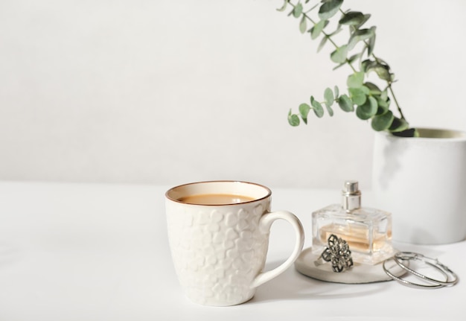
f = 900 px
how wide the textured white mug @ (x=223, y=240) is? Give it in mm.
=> Just about 105 millimetres.
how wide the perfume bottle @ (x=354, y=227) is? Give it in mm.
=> Just about 70 millimetres.
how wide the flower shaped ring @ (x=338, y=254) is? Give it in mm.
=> Just about 26 millimetres.
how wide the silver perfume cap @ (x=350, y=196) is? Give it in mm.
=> Just about 18 millimetres.
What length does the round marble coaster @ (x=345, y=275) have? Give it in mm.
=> I'd guess 98 millimetres.
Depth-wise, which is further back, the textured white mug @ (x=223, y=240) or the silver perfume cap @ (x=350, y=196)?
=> Looks like the silver perfume cap.
